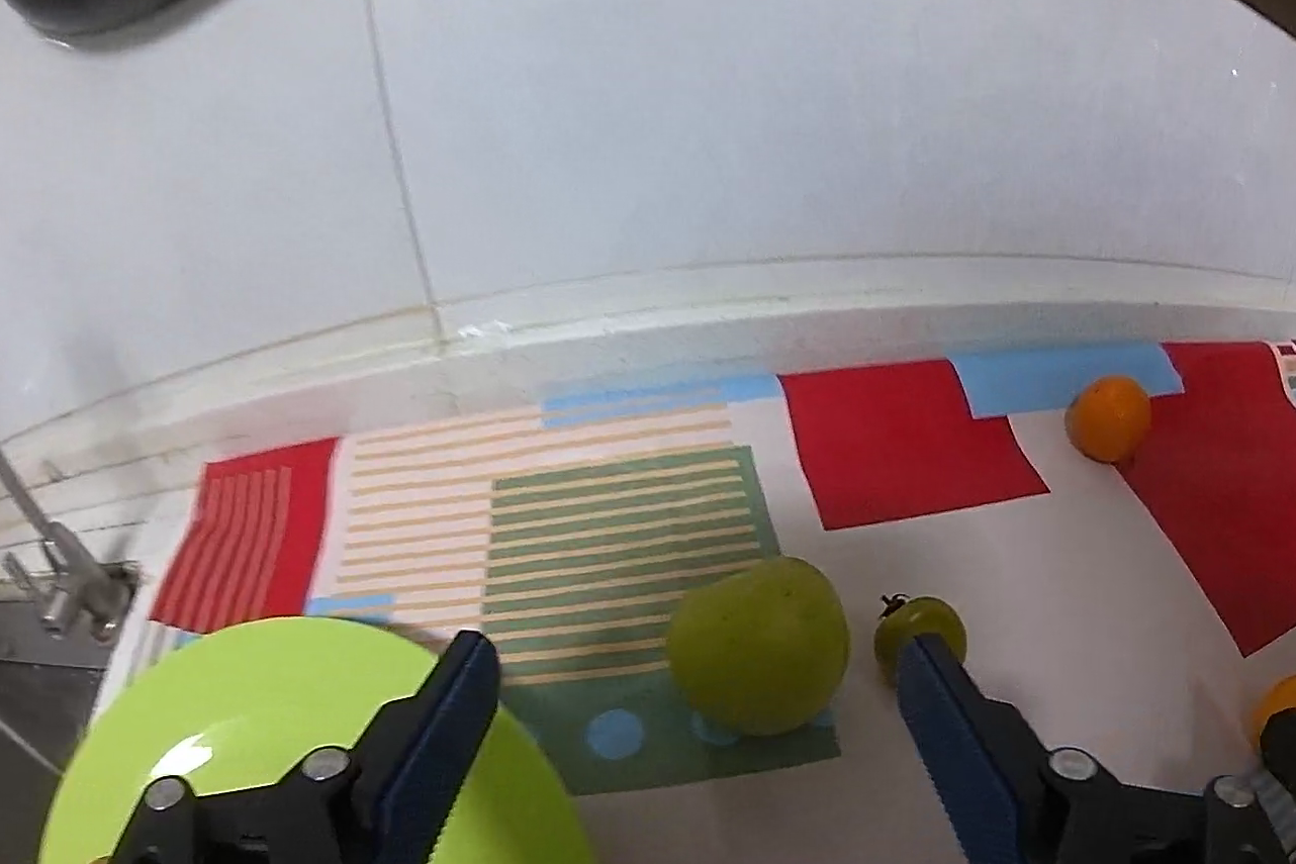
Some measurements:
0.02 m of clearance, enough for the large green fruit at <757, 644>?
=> No
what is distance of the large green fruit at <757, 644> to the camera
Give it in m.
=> 0.149
